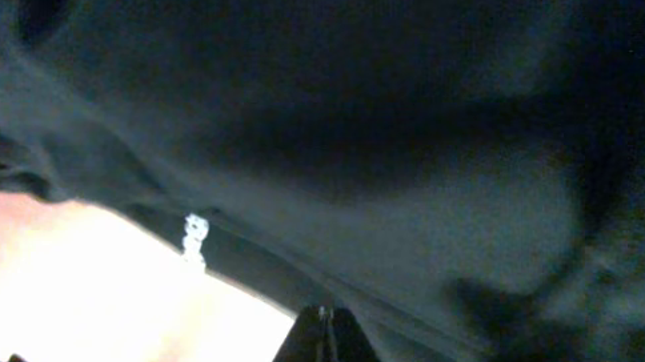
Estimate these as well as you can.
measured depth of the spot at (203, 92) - 14 centimetres
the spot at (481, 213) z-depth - 11 centimetres
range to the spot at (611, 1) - 9 centimetres
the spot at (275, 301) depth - 18 centimetres
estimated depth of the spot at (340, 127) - 12 centimetres
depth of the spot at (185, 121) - 14 centimetres
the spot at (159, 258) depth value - 26 centimetres
